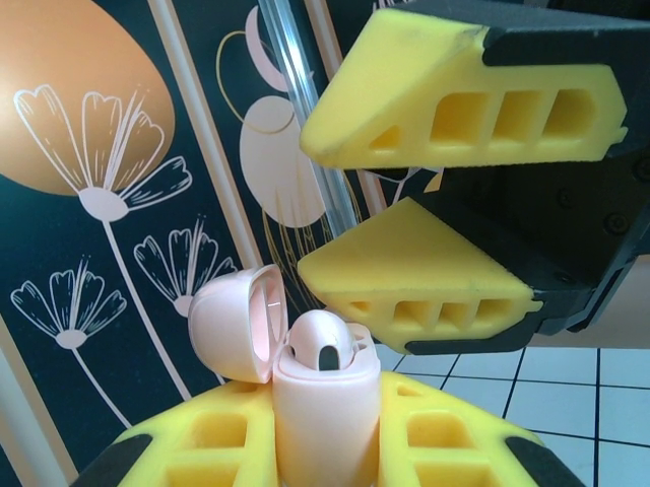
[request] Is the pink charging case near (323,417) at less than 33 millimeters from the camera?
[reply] no
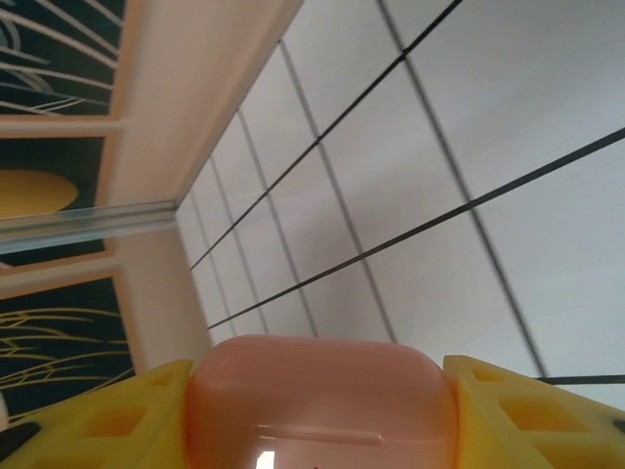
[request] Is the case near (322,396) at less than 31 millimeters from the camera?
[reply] no
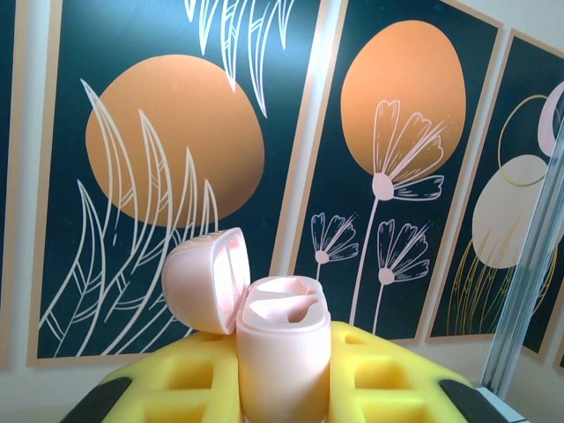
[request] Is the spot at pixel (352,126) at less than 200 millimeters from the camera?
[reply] no
